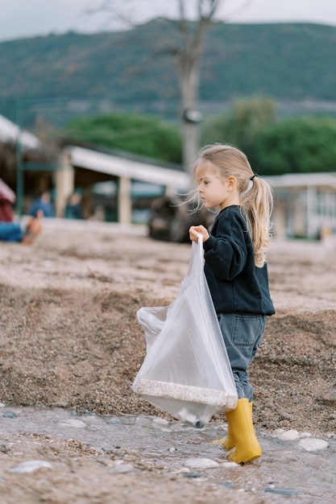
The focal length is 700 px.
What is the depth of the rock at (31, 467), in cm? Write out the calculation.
Edges: (10, 471), (50, 463)
Physical size ≈ 14.2 cm
Size in the image = √((50 − 10)² + (471 − 463)²) = 41 px
Depth = focal length × physical size / size in the image = 700 × 14.2 / 41 = 242.4 cm
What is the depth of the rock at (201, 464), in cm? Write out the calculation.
Edges: (184, 464), (218, 463)
Physical size ≈ 13.8 cm
Size in the image = √((218 − 184)² + (464 − 463)²) = 34 px
Depth = focal length × physical size / size in the image = 700 × 13.8 / 34 = 284.1 cm
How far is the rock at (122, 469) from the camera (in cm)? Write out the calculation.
Edges: (109, 469), (133, 469)
Physical size ≈ 8.9 cm
Size in the image = 133 − 109 = 24 px
Depth = focal length × physical size / size in the image = 700 × 8.9 / 24 = 259.6 cm
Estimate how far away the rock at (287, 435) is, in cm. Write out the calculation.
Edges: (278, 435), (299, 435)
Physical size ≈ 10.5 cm
Size in the image = 299 − 278 = 21 px
Depth = focal length × physical size / size in the image = 700 × 10.5 / 21 = 350.0 cm
